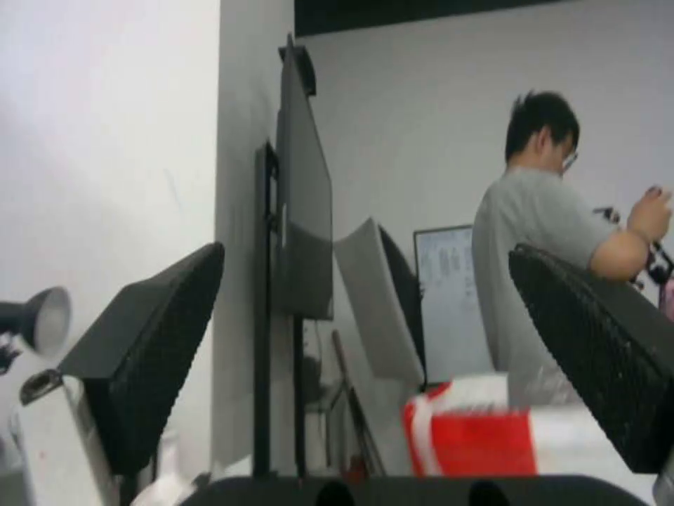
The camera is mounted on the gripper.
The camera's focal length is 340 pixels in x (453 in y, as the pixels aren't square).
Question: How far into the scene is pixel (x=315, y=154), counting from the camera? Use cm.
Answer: around 132.8 cm

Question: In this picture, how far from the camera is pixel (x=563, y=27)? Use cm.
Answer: around 335.2 cm

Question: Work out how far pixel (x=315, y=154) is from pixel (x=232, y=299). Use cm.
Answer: around 55.3 cm

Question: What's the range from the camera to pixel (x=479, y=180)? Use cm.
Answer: around 328.6 cm

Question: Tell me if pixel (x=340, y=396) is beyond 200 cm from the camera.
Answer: yep

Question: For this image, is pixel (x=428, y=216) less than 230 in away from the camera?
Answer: yep

